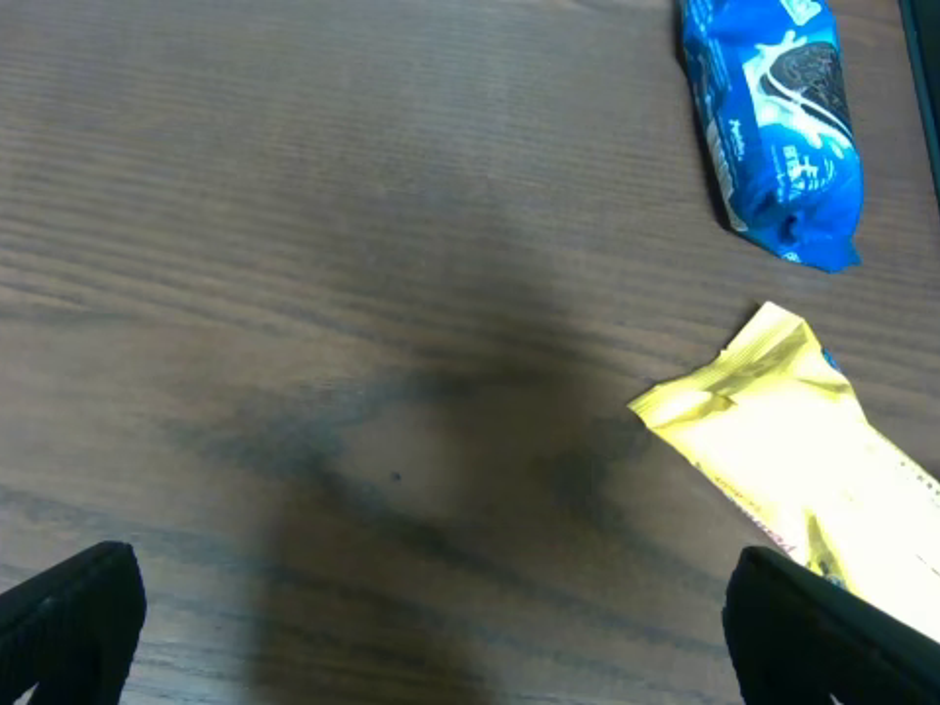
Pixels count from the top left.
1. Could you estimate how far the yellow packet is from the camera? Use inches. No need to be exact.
Close to 7 inches.
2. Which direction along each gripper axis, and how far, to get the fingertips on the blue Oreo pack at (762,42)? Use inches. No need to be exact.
It's 5 inches right, 3 inches up and 8 inches forward.
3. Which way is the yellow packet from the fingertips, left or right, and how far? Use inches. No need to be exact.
My estimate is 5 inches right.
